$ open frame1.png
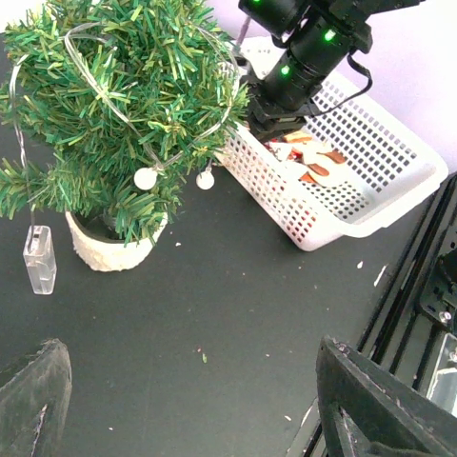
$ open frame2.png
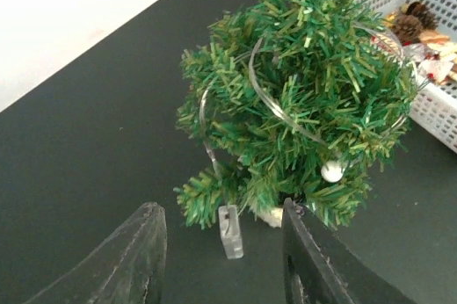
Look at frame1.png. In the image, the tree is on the left.
